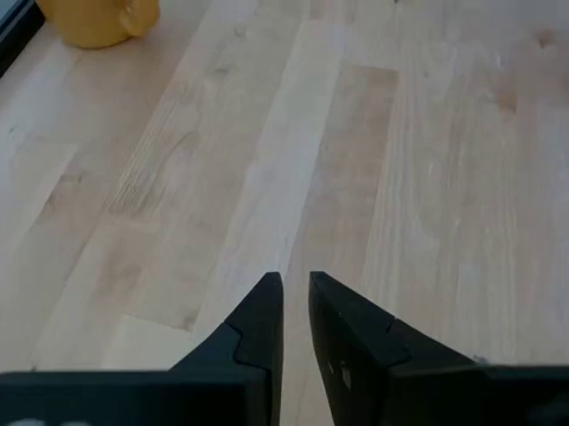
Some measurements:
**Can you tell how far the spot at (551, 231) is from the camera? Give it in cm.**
Roughly 26.3cm.

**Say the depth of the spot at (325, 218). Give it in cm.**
Roughly 26.6cm.

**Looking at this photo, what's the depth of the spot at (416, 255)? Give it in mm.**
Roughly 254mm.

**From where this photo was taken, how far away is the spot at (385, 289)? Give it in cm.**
Roughly 24.2cm.

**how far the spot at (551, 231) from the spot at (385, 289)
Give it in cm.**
Roughly 11.9cm.

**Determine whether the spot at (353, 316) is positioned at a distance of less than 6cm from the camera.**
No.

